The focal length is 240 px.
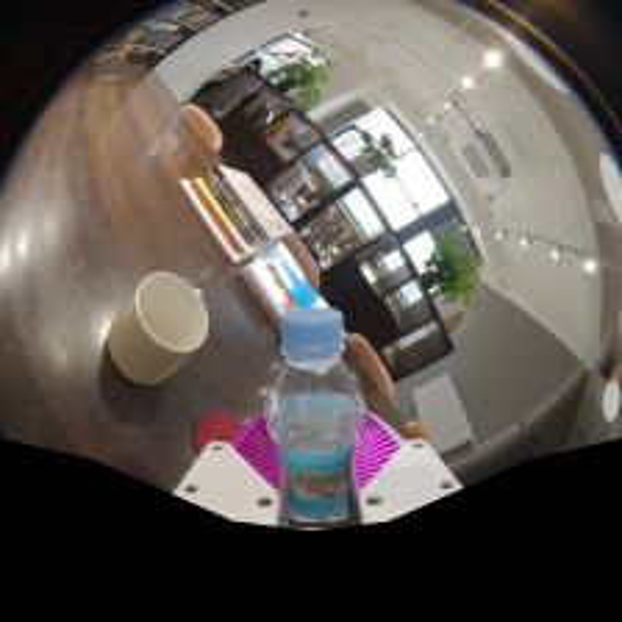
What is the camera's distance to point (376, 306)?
1.72 metres

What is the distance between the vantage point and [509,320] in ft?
11.51

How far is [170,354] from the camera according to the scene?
0.566 feet

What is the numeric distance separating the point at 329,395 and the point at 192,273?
1.120ft

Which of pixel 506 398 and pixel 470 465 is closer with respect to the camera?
pixel 470 465

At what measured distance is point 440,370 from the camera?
3885 mm

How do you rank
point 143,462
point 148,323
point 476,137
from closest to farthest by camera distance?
1. point 143,462
2. point 148,323
3. point 476,137

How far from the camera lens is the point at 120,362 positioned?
0.569 feet

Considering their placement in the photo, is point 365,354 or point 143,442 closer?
point 143,442

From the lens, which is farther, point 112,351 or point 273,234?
point 273,234

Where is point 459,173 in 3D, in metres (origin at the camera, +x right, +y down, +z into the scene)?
(3.596, -3.326, 4.350)

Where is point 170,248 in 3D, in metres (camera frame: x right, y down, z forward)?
(-0.229, -0.100, 0.338)

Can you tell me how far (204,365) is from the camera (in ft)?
0.97

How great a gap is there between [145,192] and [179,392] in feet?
1.17

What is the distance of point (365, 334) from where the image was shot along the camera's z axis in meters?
1.82

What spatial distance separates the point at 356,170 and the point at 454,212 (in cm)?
519.4

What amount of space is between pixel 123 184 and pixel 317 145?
1477 millimetres

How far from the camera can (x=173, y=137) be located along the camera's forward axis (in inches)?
19.59

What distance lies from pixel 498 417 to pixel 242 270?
3.71m

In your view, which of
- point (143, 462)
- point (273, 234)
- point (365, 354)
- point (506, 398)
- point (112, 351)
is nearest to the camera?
point (143, 462)

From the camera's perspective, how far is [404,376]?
191.4cm

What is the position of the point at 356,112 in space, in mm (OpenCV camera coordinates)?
(1145, -5026, 4516)

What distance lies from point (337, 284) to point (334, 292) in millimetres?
66
